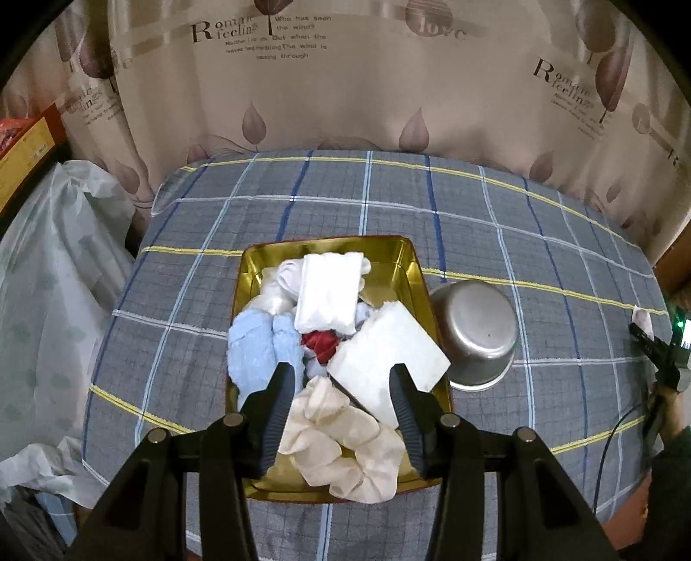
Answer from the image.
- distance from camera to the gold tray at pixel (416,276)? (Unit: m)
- Somewhere near 0.250 meters.
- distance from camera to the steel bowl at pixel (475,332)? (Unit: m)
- Somewhere near 0.223 meters.
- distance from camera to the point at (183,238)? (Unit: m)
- Somewhere near 0.333 meters.
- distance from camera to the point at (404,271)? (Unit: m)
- Somewhere near 0.278 meters.
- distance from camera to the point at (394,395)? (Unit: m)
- Somewhere near 0.110 meters.
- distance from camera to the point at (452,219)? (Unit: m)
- Somewhere near 0.352 meters.
